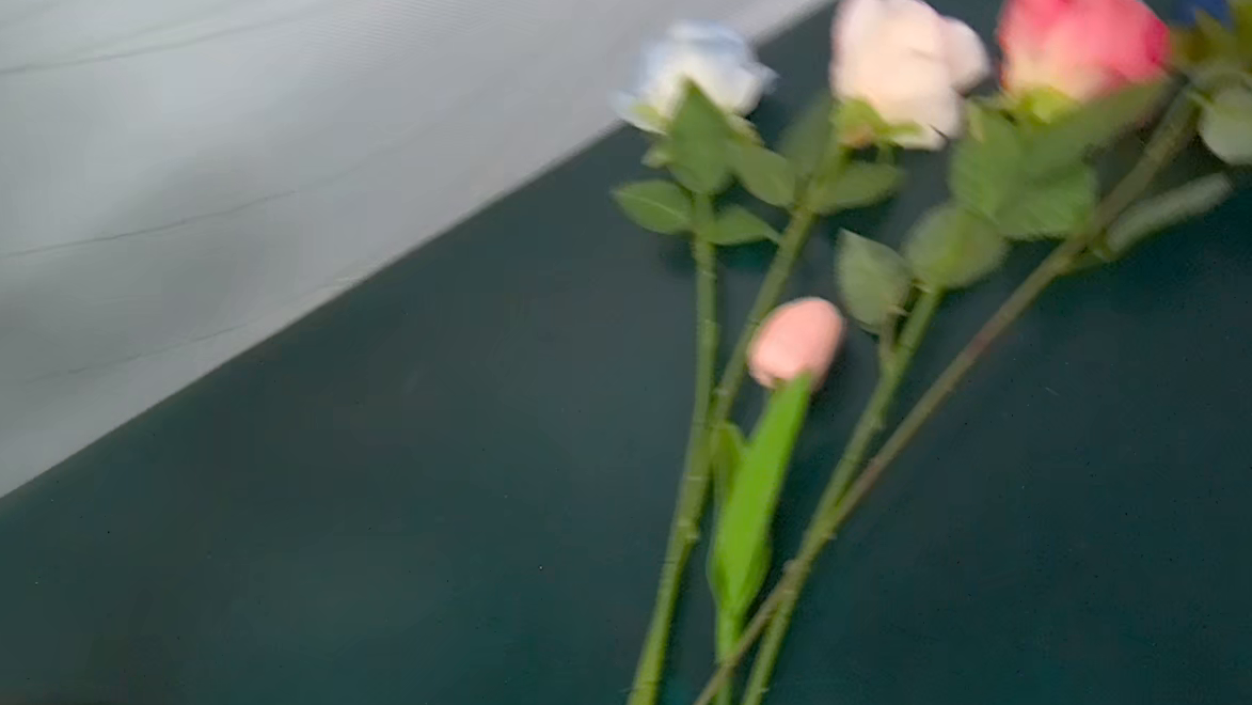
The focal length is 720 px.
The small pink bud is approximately 3.8 centimetres in width.
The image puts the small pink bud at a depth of 34.3 centimetres.
